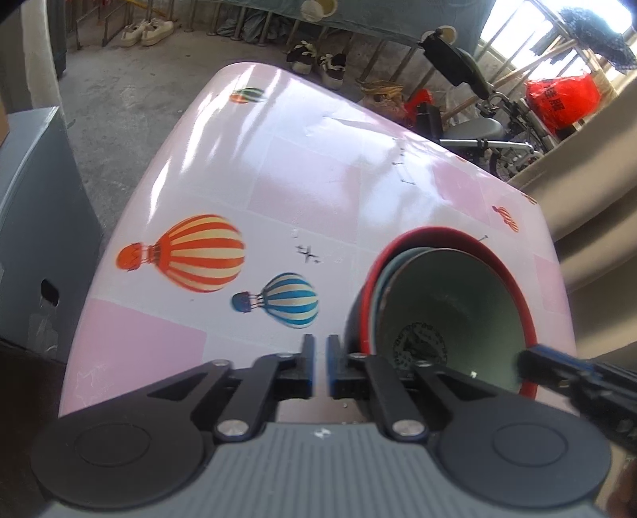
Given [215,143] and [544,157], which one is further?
[544,157]

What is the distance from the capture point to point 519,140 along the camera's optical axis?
104.9 cm

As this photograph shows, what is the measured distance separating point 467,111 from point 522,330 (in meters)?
1.43

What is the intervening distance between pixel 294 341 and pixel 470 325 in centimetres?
12.1

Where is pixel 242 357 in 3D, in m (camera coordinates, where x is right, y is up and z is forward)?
(-0.049, -0.055, 0.178)

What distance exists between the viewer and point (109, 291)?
6.28 inches

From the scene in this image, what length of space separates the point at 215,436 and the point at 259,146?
0.821 ft

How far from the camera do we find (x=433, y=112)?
808 mm

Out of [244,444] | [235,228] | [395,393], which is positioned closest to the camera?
[244,444]

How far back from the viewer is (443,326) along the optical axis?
187 mm

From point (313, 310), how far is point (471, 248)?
11.7 centimetres

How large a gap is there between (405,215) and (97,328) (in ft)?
0.92

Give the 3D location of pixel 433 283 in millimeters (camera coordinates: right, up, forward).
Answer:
(72, -8, 177)

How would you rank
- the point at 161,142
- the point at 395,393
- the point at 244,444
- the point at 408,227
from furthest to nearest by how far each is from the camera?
the point at 161,142, the point at 408,227, the point at 395,393, the point at 244,444

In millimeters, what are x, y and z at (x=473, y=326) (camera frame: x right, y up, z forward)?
(106, -39, 182)

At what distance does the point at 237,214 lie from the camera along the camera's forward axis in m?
0.22

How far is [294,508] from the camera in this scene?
37mm

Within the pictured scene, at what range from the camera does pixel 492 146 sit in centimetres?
73.8

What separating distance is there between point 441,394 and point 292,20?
5.578 ft

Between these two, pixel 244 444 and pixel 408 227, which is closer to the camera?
pixel 244 444

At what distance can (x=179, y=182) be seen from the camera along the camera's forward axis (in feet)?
0.69

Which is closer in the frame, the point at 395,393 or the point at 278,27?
the point at 395,393

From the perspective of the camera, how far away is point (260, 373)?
8.7 centimetres
